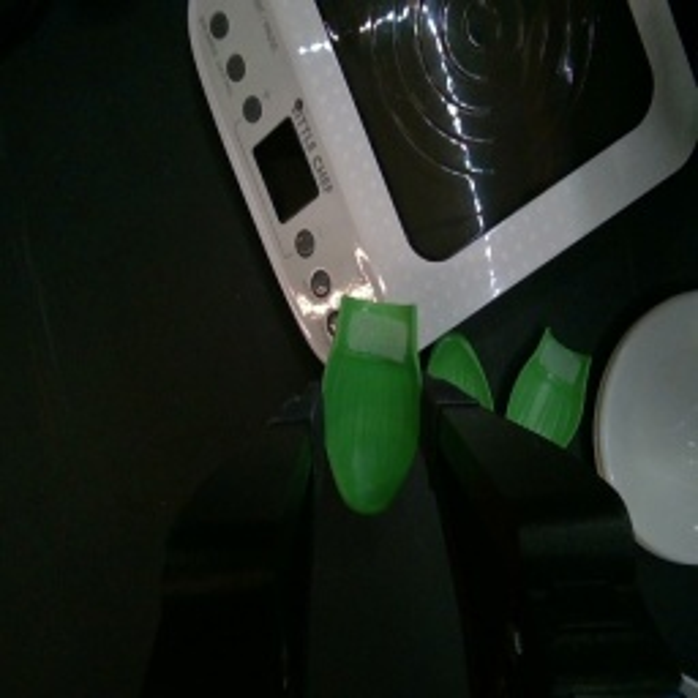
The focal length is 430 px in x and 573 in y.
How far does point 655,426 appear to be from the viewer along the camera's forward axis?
0.648 feet

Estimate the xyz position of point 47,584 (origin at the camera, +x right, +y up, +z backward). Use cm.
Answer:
(-14.8, -8.7, -20.6)

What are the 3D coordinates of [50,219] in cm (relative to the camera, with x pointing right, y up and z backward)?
(-14.3, 4.6, -20.2)

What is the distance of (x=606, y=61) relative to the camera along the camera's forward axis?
18.5 centimetres

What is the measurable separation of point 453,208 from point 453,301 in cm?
3.0

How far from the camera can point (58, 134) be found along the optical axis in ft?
0.660

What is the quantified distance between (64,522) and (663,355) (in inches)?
11.39

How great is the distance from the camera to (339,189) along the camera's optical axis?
0.180 metres

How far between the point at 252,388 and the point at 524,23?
0.173m

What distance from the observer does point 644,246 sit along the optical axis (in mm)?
203

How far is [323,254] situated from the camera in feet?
0.594

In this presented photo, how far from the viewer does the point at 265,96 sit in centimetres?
17.9

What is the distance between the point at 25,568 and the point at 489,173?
0.846ft

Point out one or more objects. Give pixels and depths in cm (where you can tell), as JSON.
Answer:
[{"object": "white cooktop", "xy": [464, 137], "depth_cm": 18.4}, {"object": "green corn shuck", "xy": [366, 423]}]

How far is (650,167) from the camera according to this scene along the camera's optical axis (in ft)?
0.604
